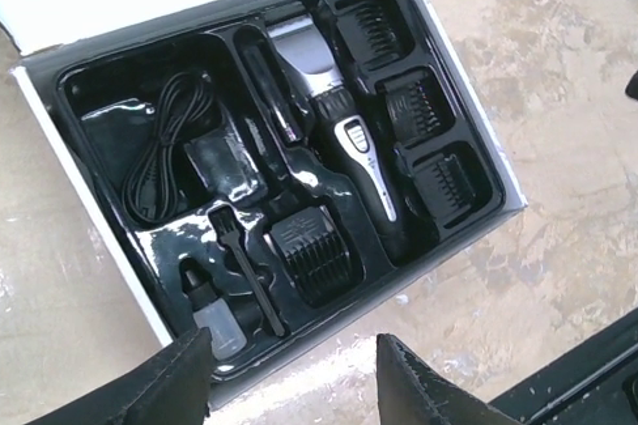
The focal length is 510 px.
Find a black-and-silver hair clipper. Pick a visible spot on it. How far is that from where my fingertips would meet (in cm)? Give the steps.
Where the fingertips would meet: at (292, 341), depth ≈ 14.8 cm
Black-and-silver hair clipper: at (305, 52), depth ≈ 34.1 cm
Ahead = object depth - fingertip depth = 34.1 - 14.8 = 19.3 cm
Right of the fingertips ≈ -0.2 cm
Down from the fingertips ≈ -16.1 cm
Distance = √(ahead² + right² + down²) = √(19.3² + (-0.2)² + (-16.1)²) = 25.1 cm
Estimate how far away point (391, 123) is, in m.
0.354
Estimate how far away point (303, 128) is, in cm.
33.0
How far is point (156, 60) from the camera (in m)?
0.308
